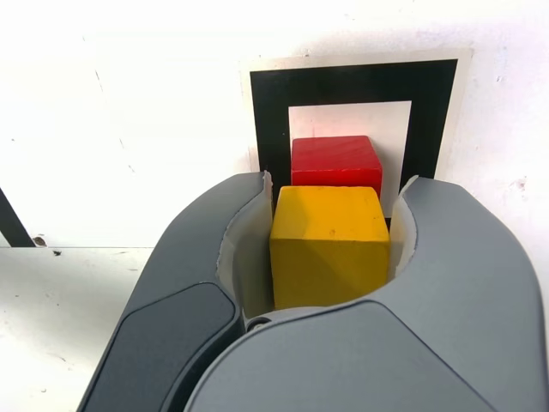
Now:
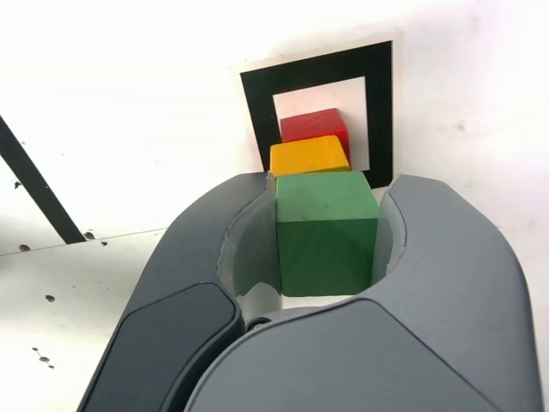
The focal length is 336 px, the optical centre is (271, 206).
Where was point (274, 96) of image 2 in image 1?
[291, 109]
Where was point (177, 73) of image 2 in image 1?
[169, 59]
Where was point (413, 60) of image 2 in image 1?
[480, 90]
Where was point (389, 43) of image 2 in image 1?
[454, 62]
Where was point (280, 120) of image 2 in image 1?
[293, 140]
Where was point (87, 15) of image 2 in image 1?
out of view
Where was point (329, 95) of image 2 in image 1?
[363, 119]
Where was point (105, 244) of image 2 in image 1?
[57, 253]
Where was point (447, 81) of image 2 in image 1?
[518, 124]
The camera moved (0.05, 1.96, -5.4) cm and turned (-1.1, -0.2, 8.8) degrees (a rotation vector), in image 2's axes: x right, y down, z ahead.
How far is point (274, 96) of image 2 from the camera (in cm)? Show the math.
Match in image 1: (291, 109)
Lens distortion: small
Corrected for the turn = (291, 109) rotated by (1.1, 0.2, -8.8) degrees = (277, 100)
Shift in y = 100 - 96 = 4 px, too small to triangulate
Estimated depth ~ 22.5 cm
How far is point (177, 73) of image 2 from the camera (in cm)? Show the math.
Match in image 1: (169, 59)
Lens distortion: small
Corrected for the turn = (169, 59) rotated by (1.1, 0.2, -8.8) degrees = (148, 69)
Shift in x = 148 - 177 = -29 px
Pixels from centre = 148 - 271 = -123 px
Depth = (focal length * move right - pixels from centre * move ahead) / shift = (336 * 0.05 - (-123) * (-5.4)) / (-29) = (16.8 - 664.2) / (-29) = -647.4 / (-29) = 22.3 cm
